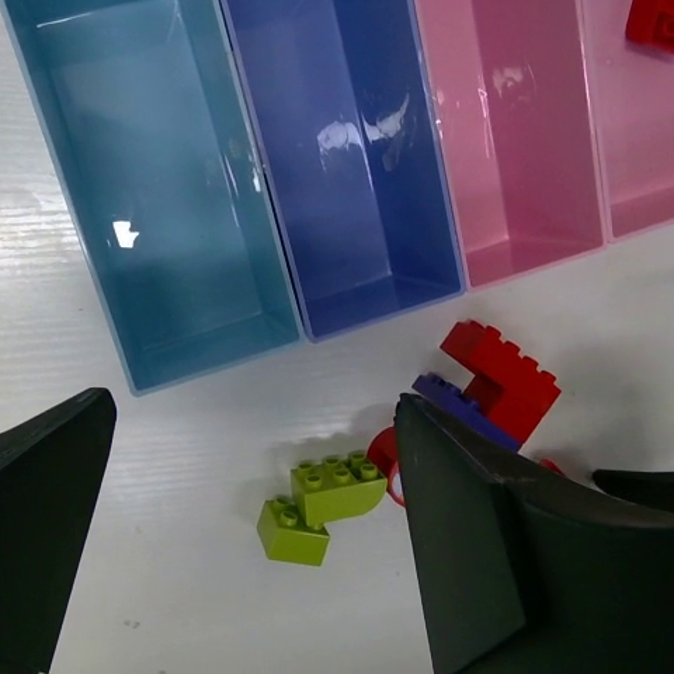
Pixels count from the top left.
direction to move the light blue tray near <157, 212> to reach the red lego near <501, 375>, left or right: right
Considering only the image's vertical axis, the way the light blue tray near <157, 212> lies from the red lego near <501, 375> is up.
